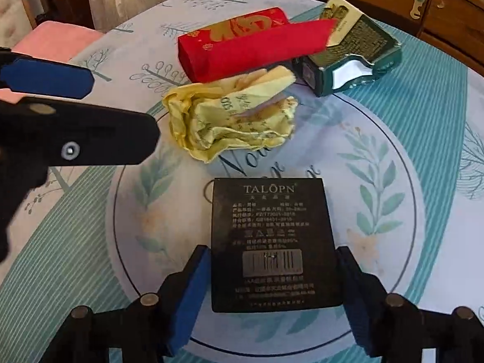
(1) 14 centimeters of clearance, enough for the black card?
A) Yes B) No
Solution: A
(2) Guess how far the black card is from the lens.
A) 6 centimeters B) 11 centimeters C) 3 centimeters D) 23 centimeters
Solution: B
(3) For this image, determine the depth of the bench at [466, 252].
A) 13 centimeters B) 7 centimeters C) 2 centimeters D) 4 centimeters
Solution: A
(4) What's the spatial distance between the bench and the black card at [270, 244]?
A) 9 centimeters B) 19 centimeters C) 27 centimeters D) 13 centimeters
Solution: D
